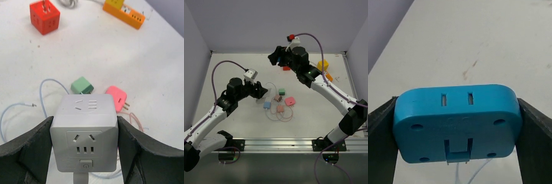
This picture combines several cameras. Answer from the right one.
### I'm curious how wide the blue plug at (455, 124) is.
Close to 6.3 centimeters.

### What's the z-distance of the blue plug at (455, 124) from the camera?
I'd estimate 11.9 centimeters.

